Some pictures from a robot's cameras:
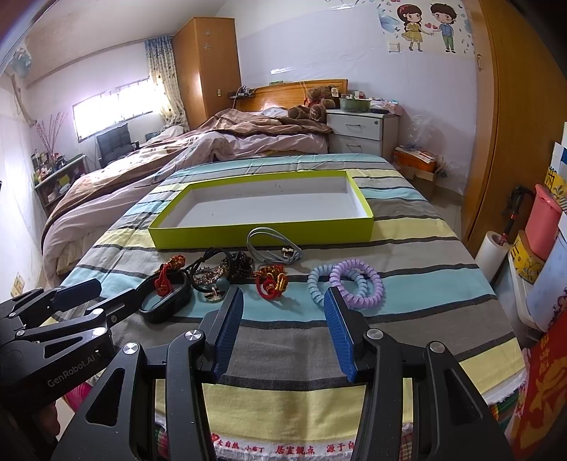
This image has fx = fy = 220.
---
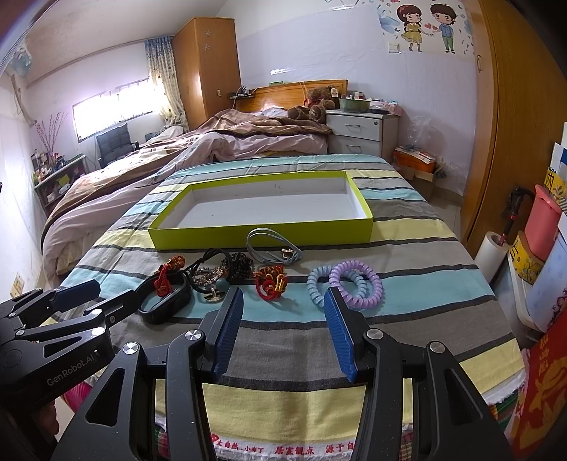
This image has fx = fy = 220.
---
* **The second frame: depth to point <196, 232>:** 24 cm
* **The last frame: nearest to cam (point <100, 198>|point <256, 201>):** point <256, 201>
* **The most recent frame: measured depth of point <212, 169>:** 54 cm
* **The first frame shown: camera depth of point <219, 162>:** 58 cm
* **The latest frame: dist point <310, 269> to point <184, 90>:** 310 cm
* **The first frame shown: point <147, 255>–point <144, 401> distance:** 26 cm
